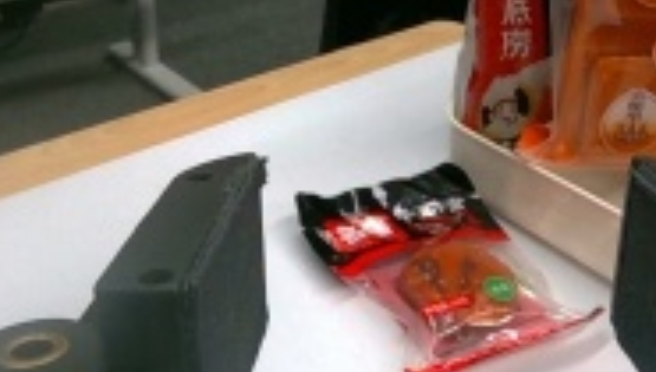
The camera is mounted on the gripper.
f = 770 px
The distance between the lens and the small packet at x=448, y=285 is 382 mm.
In camera coordinates, point x=101, y=83 has a depth of 2040 mm.
The distance of point x=420, y=157 from the small packet at x=448, y=285 is about 162 mm.
